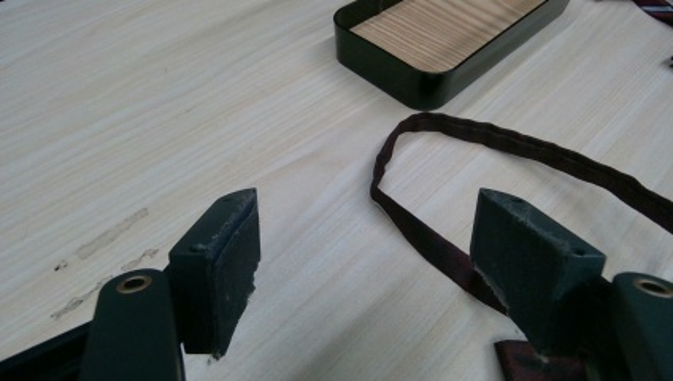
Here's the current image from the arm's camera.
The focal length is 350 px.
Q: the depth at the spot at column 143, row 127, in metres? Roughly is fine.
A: 0.22
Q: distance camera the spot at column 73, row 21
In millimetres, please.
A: 297
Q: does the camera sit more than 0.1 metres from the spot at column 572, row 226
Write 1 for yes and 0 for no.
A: 1
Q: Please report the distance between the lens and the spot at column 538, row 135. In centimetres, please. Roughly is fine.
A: 21
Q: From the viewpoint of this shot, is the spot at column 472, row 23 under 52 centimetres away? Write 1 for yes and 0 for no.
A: 1
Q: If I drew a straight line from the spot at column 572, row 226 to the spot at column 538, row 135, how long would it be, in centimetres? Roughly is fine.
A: 6
